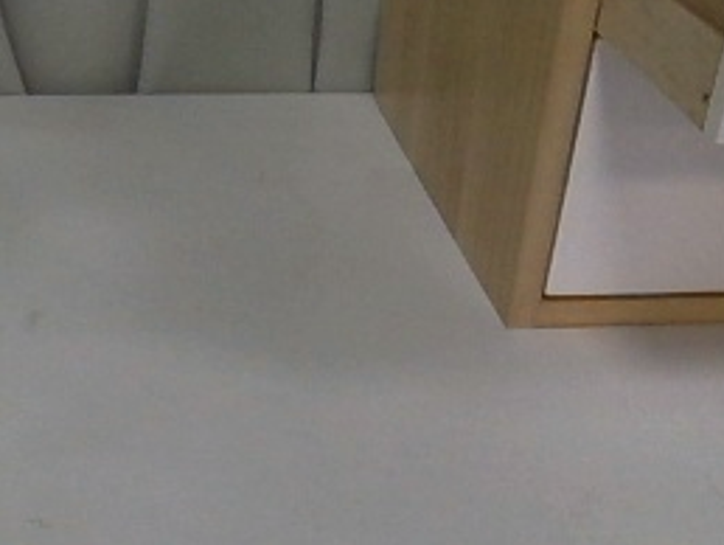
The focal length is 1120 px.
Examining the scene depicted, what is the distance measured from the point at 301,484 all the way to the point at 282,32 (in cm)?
37.7

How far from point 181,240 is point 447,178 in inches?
5.01

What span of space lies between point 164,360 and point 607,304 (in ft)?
0.58

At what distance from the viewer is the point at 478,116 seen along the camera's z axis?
489 mm

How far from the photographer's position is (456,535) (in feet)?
1.11

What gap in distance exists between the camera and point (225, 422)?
381 millimetres

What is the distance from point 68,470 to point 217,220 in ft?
0.67

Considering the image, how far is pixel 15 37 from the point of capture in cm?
63.6

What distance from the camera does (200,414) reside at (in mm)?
386

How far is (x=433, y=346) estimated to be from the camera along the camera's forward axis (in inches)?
17.23

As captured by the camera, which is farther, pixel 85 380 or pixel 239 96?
pixel 239 96

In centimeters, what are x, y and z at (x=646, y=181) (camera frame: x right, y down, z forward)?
(10.4, -3.3, 43.1)

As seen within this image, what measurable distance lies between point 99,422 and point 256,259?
0.464ft

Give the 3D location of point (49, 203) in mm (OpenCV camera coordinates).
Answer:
(-152, -33, 540)

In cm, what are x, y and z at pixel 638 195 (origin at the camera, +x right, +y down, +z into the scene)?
(10.2, -2.8, 43.3)

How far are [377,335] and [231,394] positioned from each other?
0.07 metres

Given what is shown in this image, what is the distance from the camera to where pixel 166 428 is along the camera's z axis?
37.7 centimetres

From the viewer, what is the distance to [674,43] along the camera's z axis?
33.9 cm

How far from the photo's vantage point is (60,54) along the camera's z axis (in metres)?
0.65
